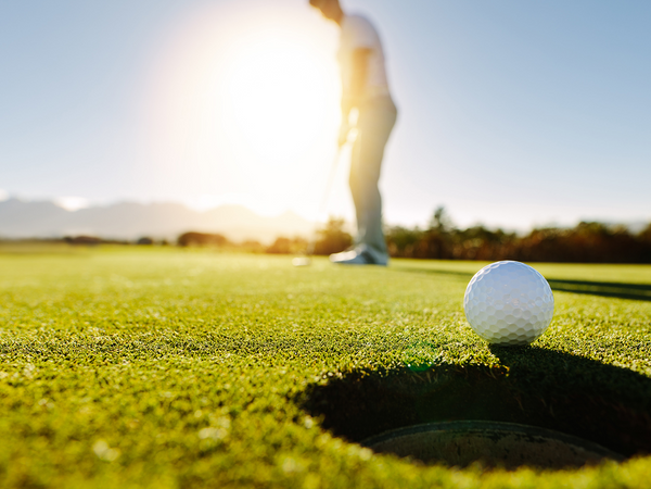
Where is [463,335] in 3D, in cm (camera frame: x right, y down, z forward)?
(72, 47, 206)

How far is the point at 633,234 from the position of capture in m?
15.8

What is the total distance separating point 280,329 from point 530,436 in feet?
4.19

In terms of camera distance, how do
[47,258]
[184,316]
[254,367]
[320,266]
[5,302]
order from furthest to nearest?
[47,258] > [320,266] > [5,302] > [184,316] > [254,367]

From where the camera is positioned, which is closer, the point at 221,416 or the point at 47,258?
the point at 221,416

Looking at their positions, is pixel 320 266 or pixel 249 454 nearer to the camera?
pixel 249 454

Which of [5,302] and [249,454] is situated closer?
[249,454]

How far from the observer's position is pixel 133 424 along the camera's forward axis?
118 cm

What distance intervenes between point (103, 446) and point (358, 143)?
7157mm

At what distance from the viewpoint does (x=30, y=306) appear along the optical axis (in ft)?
10.7

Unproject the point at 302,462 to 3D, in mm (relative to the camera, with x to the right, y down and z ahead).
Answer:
(-52, 522, 989)

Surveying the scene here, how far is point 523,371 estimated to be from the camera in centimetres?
152

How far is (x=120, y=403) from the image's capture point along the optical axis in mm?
1296

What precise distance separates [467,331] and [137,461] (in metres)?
1.65

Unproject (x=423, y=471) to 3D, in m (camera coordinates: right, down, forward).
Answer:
(0.24, 0.55, 0.98)

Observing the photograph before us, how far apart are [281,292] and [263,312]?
104 centimetres

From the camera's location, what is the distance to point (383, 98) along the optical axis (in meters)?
7.52

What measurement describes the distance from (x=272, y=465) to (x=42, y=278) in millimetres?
6156

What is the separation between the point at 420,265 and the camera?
941 centimetres

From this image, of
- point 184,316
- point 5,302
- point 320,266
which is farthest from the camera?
point 320,266

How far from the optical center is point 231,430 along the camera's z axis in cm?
113

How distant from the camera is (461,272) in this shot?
7243 millimetres

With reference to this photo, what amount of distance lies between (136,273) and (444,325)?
5.67 m
